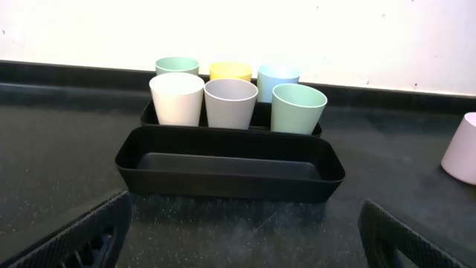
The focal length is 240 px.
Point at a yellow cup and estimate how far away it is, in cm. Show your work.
Position in the image: (224, 69)
Edge pixels: (210, 70), (251, 71)
Apparent span = √((251 − 210)² + (71 − 70)²) = 41 px
Actual span ≈ 7.6 cm
Distance = focal length × actual span ÷ apparent span = 240 × 7.6 ÷ 41 = 44.5 cm
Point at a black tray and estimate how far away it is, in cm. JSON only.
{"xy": [189, 161], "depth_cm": 35.0}
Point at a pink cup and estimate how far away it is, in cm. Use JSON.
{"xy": [458, 162], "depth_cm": 36.2}
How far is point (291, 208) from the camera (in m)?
0.295
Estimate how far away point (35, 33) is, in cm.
49.3
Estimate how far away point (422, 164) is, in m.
0.377
